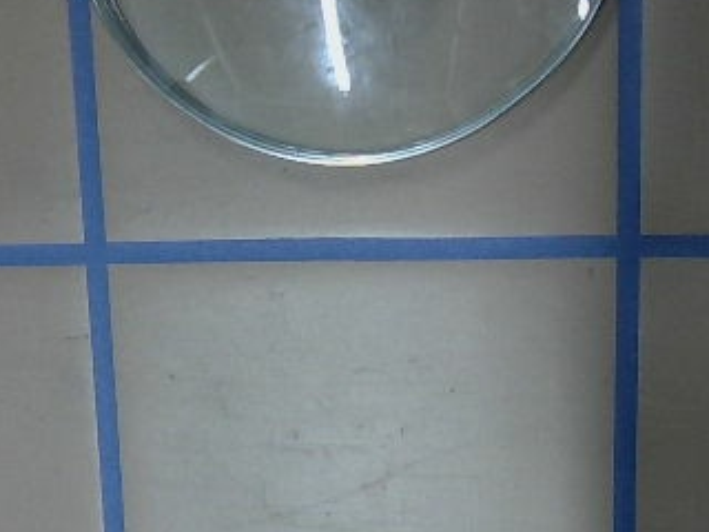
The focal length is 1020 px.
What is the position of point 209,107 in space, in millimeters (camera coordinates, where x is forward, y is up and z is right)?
(459, 69, -62)

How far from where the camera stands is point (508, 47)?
0.437 metres

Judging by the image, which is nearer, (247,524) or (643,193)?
(643,193)

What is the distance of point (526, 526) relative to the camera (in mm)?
458

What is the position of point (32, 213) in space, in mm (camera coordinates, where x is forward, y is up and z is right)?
(482, 23, -145)

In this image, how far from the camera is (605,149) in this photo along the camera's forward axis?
0.434 m

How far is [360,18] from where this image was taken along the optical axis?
0.446 m

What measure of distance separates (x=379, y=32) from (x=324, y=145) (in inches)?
2.12

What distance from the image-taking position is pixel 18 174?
1.579 ft

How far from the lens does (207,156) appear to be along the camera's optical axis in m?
0.466

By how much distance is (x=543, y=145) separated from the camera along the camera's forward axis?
439mm

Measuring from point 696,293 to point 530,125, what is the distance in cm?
10.3

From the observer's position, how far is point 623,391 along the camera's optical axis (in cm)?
44.4

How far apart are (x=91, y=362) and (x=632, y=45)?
281 millimetres

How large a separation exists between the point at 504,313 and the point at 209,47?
0.565ft

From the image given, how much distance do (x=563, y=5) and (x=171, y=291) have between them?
0.702ft

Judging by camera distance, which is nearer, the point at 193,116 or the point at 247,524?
the point at 193,116

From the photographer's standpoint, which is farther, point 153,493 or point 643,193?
point 153,493

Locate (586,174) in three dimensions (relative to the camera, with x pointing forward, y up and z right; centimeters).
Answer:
(43.7, 4.0, 10.0)

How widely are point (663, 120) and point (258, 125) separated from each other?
0.175 m

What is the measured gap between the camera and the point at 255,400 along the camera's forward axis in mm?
474
